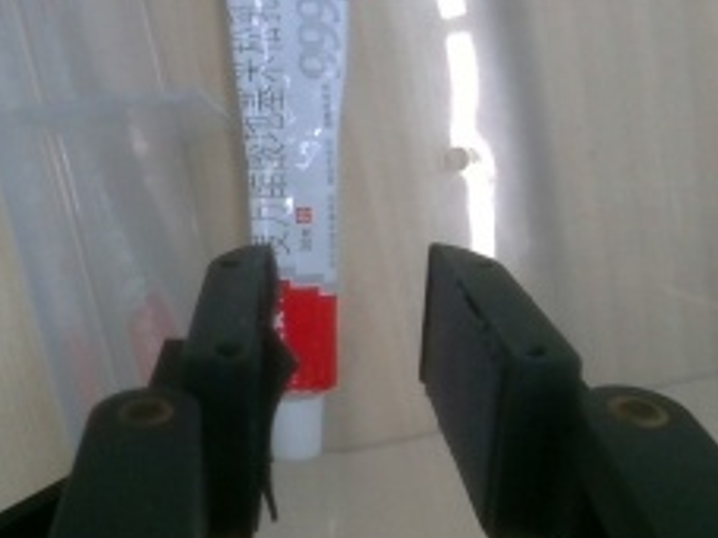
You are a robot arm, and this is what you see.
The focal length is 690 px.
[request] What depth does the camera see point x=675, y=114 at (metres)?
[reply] 0.19m
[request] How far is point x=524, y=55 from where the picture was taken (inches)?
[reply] 7in
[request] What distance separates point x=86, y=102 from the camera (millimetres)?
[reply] 165mm
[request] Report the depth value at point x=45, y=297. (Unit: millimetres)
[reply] 174mm
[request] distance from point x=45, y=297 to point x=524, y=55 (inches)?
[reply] 6in
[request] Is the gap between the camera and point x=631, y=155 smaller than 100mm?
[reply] no
